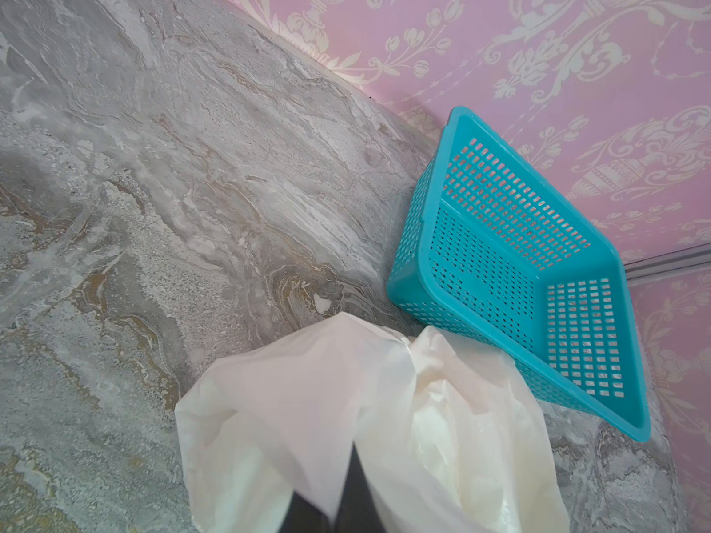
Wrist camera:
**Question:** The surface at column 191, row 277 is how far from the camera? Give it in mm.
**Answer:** Roughly 258 mm.

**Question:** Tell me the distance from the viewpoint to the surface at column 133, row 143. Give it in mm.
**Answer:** Roughly 266 mm.

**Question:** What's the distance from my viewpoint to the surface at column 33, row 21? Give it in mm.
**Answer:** Roughly 252 mm.

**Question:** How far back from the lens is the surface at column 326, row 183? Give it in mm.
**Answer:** Roughly 375 mm.

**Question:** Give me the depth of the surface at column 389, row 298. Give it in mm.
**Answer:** Roughly 366 mm.

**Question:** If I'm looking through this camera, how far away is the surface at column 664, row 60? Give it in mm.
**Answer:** Roughly 415 mm.

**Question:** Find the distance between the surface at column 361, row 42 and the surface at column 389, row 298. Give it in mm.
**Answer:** Roughly 351 mm.

